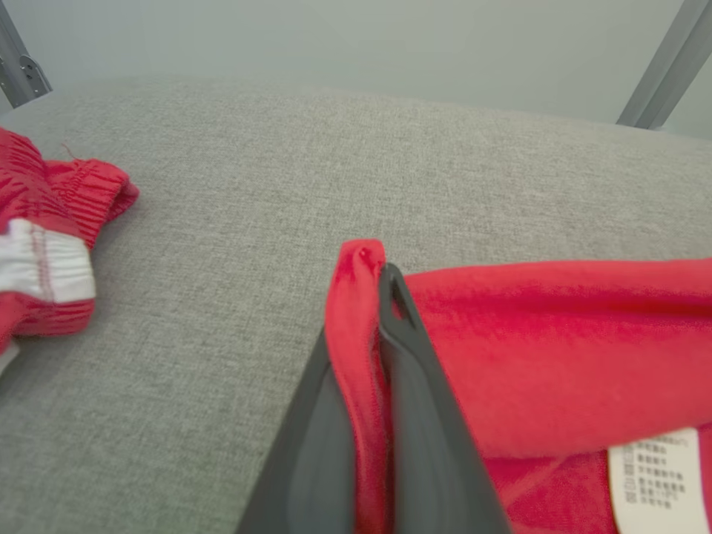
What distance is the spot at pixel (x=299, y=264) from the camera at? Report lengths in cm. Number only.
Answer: 14
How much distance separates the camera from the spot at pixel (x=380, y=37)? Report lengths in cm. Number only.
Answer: 48
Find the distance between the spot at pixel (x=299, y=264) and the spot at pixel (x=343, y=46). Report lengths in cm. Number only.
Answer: 47
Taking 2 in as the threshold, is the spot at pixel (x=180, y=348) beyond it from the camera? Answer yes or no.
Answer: Yes
